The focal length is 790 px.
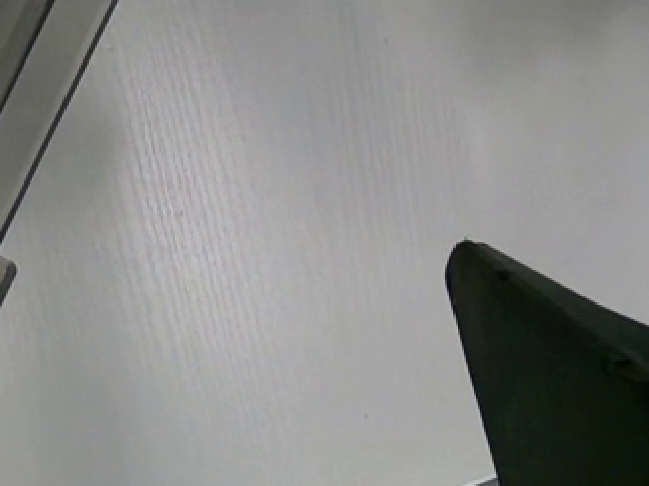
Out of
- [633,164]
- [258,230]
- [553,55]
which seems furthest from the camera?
[633,164]

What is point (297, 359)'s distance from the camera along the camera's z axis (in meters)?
0.346

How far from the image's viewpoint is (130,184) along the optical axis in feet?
0.983

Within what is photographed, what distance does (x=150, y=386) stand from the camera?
32.2cm

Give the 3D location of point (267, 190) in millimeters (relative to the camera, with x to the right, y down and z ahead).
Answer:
(-24, -22, 323)

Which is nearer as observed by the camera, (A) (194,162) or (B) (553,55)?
(A) (194,162)

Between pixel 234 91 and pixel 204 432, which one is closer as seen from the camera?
pixel 234 91

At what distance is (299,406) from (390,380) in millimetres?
44

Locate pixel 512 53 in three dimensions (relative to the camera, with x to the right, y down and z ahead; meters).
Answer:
(0.083, -0.085, 0.354)

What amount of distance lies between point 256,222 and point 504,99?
0.126 m

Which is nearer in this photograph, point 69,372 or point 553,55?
point 69,372

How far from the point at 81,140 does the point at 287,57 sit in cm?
8.9

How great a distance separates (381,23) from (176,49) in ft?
0.291

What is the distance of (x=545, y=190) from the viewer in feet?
1.239

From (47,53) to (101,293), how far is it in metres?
0.128

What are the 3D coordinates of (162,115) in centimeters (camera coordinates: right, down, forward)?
(-6.3, -4.9, 29.9)

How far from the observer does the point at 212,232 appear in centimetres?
31.8

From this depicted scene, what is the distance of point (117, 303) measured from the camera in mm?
309

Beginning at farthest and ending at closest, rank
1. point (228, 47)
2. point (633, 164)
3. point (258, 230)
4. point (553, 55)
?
point (633, 164), point (553, 55), point (258, 230), point (228, 47)

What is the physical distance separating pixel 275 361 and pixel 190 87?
0.122 m

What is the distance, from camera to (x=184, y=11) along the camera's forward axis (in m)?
0.293

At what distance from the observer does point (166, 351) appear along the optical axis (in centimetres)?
32.1

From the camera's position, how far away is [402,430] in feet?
1.233
